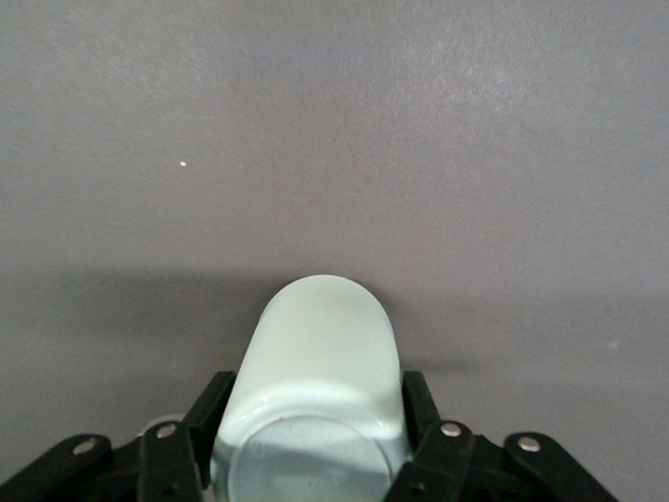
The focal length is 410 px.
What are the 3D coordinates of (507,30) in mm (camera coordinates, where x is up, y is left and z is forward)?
(99, -76, 179)

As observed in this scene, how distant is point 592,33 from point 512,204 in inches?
3.22

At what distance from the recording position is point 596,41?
0.18 meters

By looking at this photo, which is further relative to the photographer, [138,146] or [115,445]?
[115,445]

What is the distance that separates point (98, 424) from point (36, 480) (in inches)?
5.21

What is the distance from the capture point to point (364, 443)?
0.372 feet

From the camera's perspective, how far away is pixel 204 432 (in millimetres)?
123

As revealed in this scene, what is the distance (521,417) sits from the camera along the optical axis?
0.21 metres

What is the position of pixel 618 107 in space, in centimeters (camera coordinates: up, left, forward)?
(6.7, -12.9, 18.4)

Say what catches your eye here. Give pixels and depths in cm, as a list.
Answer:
- green cup (319, 356): 12.7 cm

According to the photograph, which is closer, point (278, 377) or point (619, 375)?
point (278, 377)

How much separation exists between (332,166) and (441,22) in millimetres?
80

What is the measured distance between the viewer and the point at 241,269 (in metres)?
0.20

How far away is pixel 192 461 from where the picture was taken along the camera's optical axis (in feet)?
0.31

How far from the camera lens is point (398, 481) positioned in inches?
3.36

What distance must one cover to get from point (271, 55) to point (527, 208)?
13.8cm

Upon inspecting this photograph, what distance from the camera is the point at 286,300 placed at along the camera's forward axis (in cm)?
17.2

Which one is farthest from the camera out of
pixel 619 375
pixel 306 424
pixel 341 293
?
pixel 619 375
